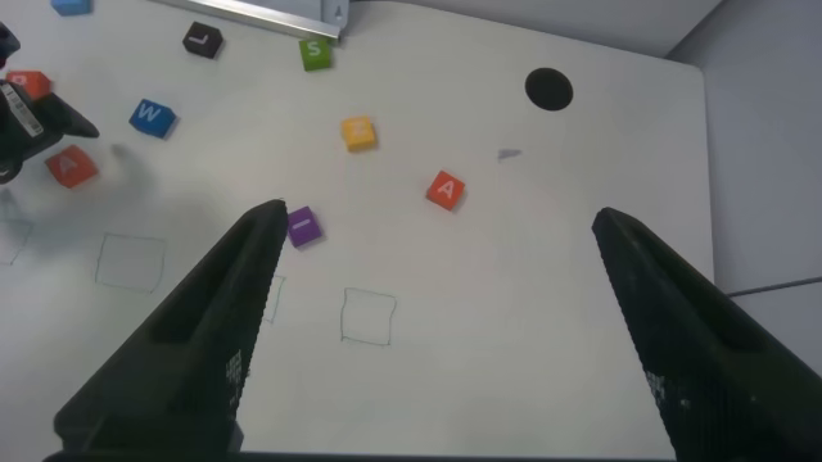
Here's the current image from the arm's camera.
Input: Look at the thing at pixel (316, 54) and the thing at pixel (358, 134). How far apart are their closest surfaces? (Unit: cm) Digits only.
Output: 7
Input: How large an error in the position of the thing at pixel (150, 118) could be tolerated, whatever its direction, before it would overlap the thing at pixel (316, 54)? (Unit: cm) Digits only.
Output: 14
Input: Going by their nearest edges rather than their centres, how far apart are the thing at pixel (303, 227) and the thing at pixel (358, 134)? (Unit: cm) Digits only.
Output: 8
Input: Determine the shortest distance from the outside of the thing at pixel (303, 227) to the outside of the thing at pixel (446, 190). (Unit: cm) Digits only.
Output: 11
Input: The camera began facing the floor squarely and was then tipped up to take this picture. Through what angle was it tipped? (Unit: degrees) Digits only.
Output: 18
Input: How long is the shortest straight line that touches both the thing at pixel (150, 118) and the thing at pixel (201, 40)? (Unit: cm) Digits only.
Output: 7
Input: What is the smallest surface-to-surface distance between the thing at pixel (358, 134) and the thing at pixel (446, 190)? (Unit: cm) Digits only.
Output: 7
